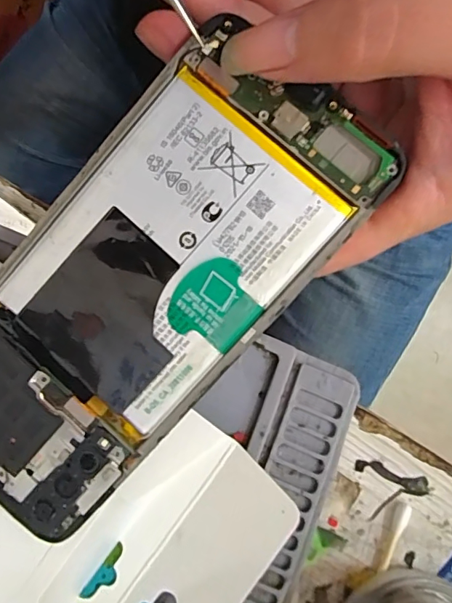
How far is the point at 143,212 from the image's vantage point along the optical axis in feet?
0.445

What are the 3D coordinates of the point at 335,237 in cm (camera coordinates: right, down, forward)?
(3.0, -1.9, 13.8)

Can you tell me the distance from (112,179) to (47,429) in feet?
0.262

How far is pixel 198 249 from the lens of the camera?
13.7 centimetres

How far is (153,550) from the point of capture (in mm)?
158

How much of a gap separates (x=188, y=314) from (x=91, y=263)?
0.033m

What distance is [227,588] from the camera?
151 mm

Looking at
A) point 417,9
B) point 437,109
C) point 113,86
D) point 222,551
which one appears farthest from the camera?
point 113,86

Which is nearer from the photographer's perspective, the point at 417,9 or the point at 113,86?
the point at 417,9

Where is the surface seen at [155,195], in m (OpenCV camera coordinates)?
(-0.021, -0.032, 0.135)

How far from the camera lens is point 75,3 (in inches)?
15.28

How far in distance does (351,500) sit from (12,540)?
4.61 inches

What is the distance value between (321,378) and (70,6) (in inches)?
15.91

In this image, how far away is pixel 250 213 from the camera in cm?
13.6

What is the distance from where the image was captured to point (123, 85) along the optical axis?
398 millimetres

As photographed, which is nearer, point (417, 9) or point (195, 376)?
point (417, 9)

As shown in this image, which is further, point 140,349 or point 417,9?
point 140,349

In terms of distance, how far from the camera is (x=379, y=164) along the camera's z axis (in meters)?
0.138

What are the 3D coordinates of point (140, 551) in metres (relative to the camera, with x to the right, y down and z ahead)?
(-0.029, 0.082, 0.158)

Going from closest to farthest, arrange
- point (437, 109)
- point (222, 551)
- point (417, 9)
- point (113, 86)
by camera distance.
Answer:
point (417, 9)
point (437, 109)
point (222, 551)
point (113, 86)

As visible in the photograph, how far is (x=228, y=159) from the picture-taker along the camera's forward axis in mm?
134

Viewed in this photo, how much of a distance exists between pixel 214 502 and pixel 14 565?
2.77 inches

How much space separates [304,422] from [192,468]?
42 millimetres
